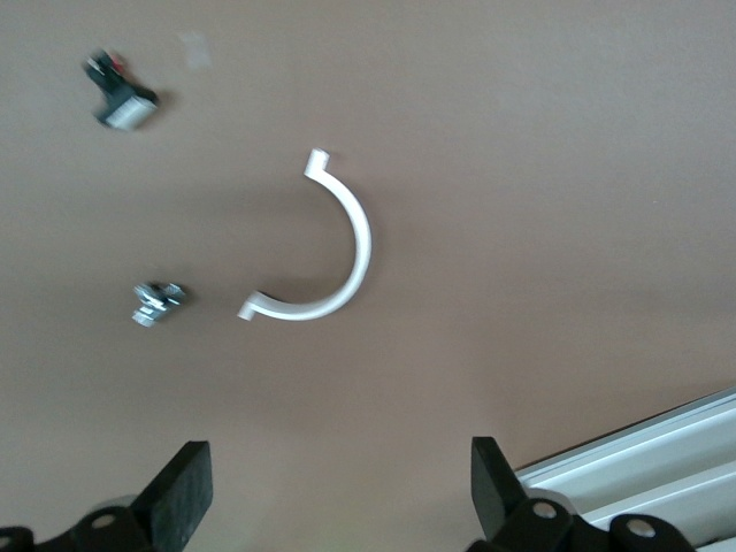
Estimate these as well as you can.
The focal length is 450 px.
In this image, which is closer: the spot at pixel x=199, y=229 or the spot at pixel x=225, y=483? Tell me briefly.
The spot at pixel x=199, y=229 is in front.
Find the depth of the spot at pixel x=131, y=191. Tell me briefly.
Around 0.461 m.
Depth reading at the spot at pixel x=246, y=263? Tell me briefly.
The spot at pixel x=246, y=263 sits about 0.473 m away.
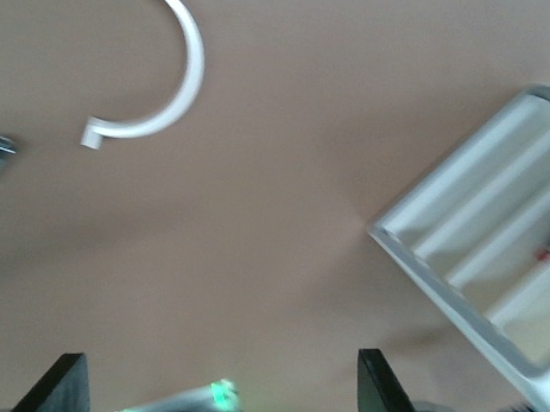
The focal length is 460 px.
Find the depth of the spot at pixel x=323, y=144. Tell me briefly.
Around 0.547 m.
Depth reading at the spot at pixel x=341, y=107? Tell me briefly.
The spot at pixel x=341, y=107 sits about 0.534 m away.
